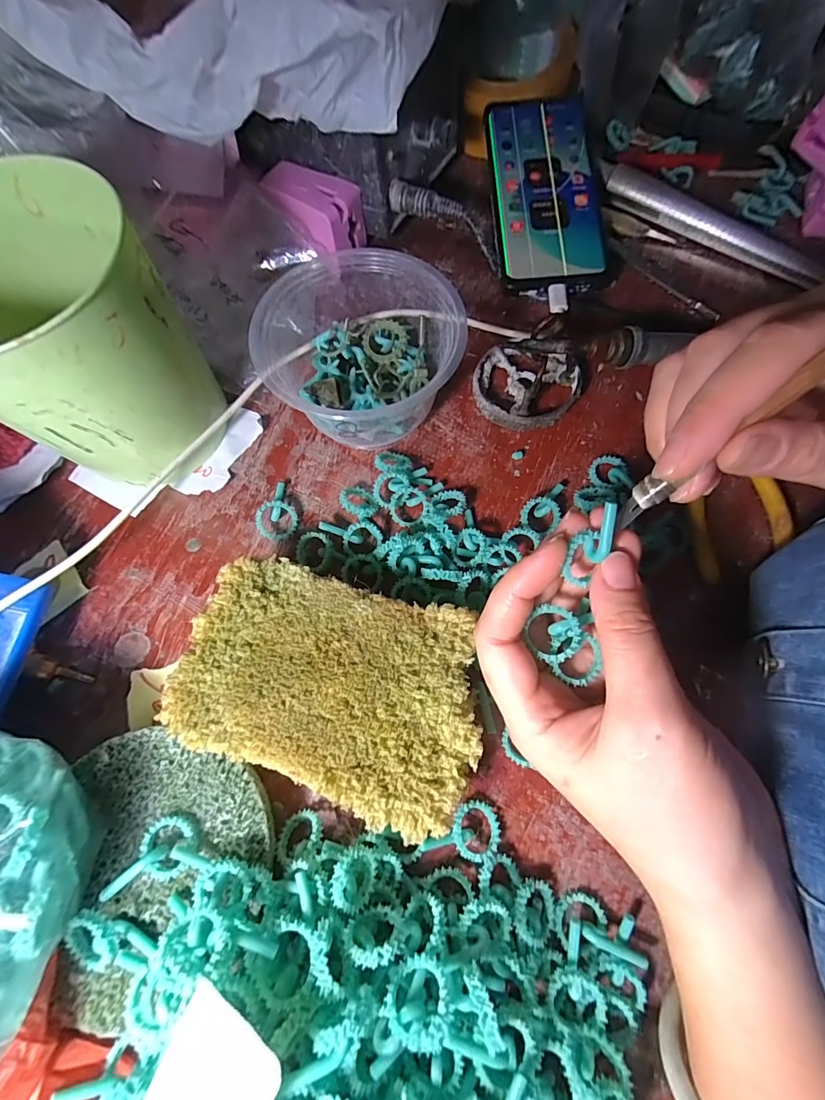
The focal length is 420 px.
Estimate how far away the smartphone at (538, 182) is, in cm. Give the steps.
Opposite edges: (526, 101), (547, 289)
Physical span across the line of sight ~ 13.7 cm
Span in pixels = sqrt((547 - 526)**2 + (289 - 101)**2) = 189 px
Depth = focal length * physical span / span in pixels = 420 * 13.7 / 189 = 30.4 cm
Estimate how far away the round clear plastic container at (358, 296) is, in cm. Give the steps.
Opposite edges: (248, 348), (466, 348)
Physical span across the line of sight ~ 13.1 cm
Span in pixels = 466 - 248 = 218 px
Depth = focal length * physical span / span in pixels = 420 * 13.1 / 218 = 25.2 cm
